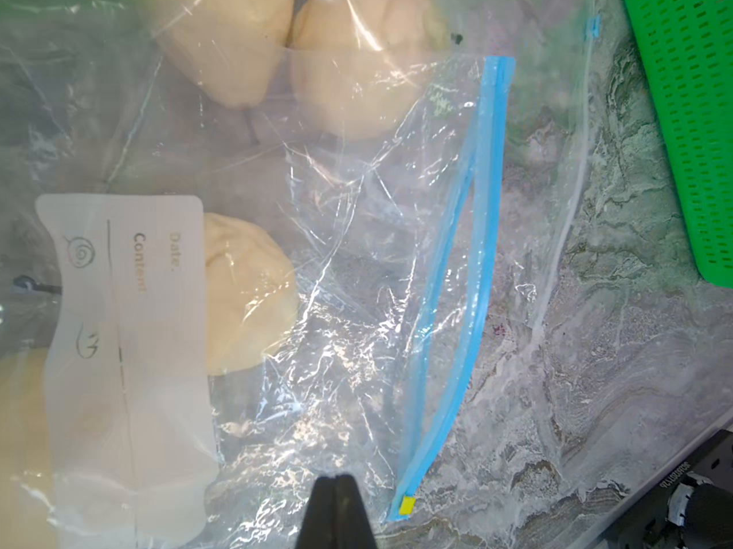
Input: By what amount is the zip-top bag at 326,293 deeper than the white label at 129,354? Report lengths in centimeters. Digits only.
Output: 11.2
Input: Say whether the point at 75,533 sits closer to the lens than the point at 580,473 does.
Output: yes
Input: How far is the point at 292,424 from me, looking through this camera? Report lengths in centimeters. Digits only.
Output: 22.7
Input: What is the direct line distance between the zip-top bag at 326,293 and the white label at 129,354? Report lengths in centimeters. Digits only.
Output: 12.5
